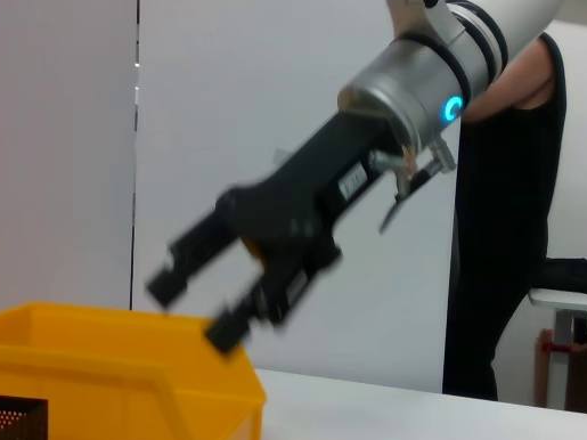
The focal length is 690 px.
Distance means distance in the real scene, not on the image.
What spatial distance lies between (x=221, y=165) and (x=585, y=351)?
1.783 meters

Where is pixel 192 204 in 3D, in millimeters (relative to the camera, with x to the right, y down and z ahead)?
(-128, -19, 875)

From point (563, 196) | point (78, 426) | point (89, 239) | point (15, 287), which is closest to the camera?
point (78, 426)

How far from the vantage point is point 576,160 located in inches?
100.55

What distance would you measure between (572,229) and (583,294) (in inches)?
24.27

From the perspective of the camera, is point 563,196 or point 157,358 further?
point 563,196

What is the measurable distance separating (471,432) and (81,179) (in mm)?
491

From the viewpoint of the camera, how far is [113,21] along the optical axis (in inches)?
32.46

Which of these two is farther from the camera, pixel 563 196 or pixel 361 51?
pixel 563 196

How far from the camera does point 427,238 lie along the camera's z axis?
0.820m

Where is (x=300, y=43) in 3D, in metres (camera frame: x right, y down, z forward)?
(0.008, -0.210, 0.837)

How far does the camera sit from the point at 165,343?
0.566 meters

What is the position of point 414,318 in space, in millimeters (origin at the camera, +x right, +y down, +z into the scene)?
(144, 118, 828)

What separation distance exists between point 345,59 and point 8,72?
1.226 feet

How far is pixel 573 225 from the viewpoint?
2570 mm

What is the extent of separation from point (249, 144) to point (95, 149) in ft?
0.598

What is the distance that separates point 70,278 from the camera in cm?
76.5

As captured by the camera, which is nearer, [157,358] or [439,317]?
[157,358]

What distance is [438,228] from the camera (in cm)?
81.7

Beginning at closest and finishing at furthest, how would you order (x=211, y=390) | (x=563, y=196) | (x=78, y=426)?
(x=78, y=426), (x=211, y=390), (x=563, y=196)

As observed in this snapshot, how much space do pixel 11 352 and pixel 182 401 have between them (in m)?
0.156

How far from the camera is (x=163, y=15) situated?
86.8cm

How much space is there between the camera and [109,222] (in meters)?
0.839
